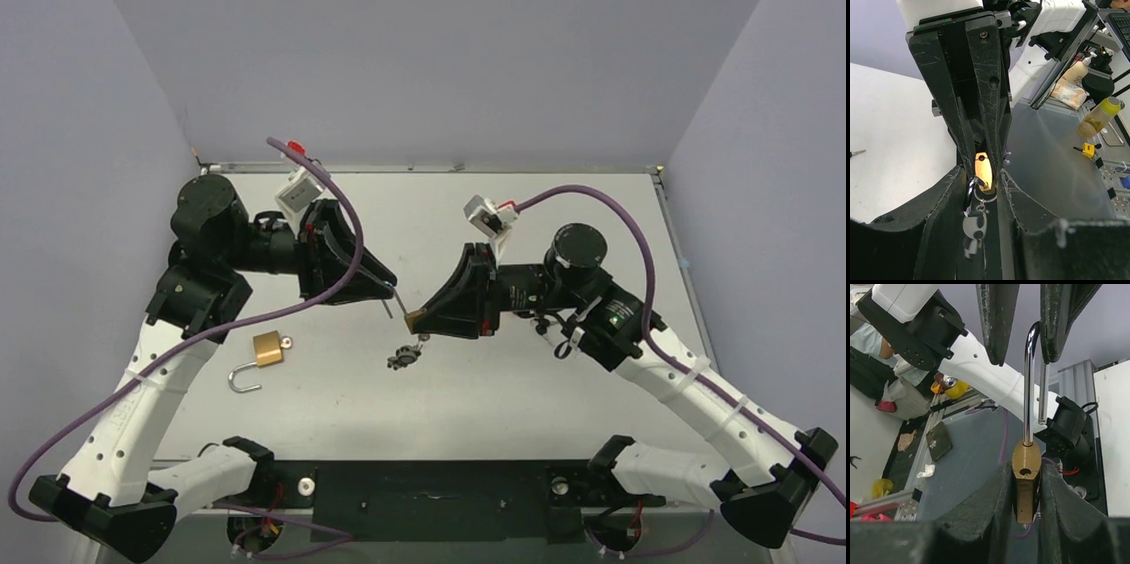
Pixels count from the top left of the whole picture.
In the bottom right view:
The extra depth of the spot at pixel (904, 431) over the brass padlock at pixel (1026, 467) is 285.1 centimeters.
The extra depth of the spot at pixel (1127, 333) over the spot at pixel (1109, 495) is 17.3 centimeters.
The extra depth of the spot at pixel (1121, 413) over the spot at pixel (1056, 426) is 11.2 centimeters.
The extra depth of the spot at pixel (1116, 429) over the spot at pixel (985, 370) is 12.2 centimeters.
